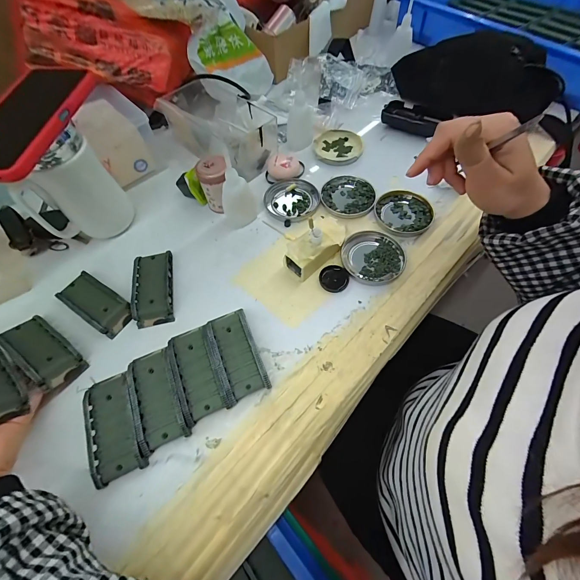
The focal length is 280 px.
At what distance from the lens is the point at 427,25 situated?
60.0cm

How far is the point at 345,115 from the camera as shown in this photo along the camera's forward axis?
50.8 cm

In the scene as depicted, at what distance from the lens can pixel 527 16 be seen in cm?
65.8

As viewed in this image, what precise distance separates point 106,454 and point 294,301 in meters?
0.236

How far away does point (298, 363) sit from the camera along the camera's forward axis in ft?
1.007

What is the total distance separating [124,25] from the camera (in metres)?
0.413

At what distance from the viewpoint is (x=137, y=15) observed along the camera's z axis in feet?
1.374

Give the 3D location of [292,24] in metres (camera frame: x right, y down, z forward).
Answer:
(0.005, -0.504, 0.540)

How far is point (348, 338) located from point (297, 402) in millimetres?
88

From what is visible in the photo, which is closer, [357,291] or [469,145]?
[469,145]

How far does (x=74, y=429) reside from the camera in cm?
28.5

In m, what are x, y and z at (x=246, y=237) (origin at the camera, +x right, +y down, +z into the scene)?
(-0.059, -0.071, 0.393)

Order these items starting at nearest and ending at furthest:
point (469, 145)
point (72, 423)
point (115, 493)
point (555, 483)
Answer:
point (555, 483)
point (469, 145)
point (115, 493)
point (72, 423)

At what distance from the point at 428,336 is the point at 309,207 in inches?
12.95

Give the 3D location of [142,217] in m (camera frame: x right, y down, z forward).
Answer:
(-0.216, -0.106, 0.419)

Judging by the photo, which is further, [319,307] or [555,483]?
[319,307]

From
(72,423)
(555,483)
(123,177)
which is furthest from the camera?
(123,177)

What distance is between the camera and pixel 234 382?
28.9cm

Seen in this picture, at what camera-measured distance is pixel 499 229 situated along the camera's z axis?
0.299 meters

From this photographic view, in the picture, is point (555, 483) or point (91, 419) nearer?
point (555, 483)

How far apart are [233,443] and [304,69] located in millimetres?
654

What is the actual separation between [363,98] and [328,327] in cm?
46.6

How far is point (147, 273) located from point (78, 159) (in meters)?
0.145
